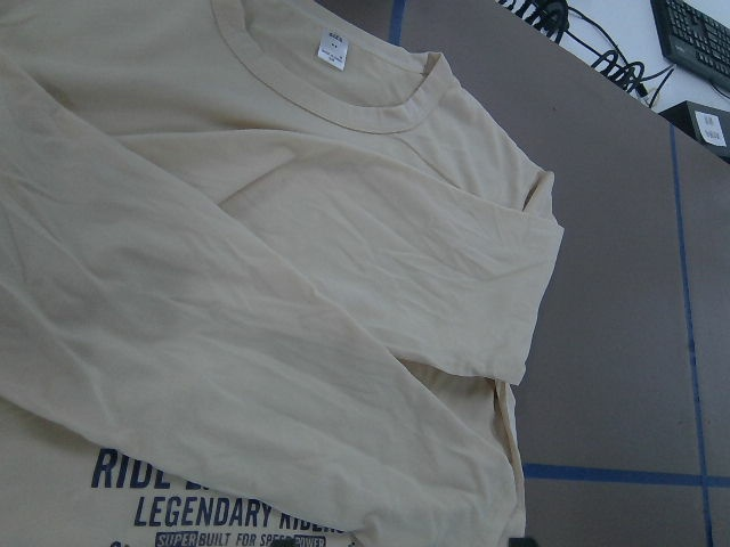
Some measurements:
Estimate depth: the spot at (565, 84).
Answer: roughly 52cm
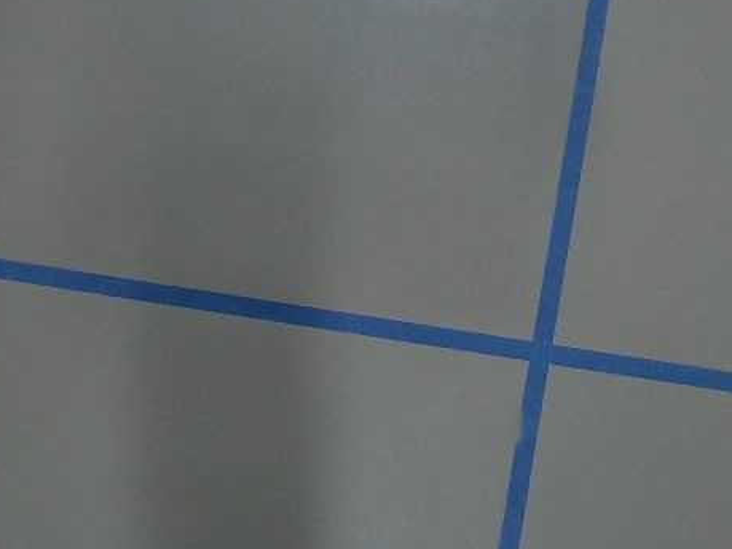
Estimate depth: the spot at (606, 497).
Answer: roughly 36cm
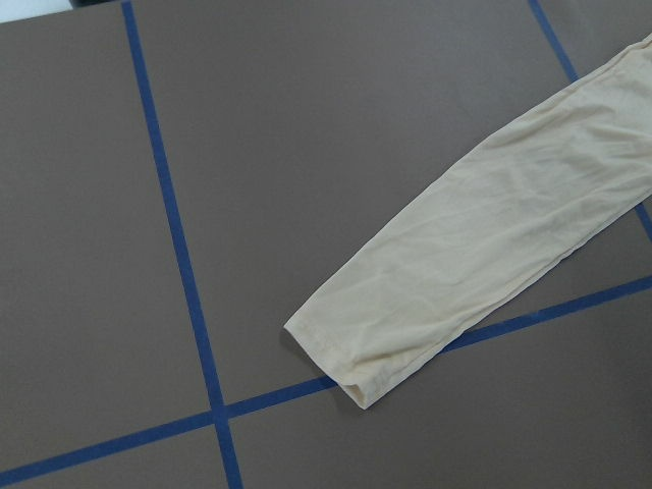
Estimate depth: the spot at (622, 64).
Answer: roughly 47cm
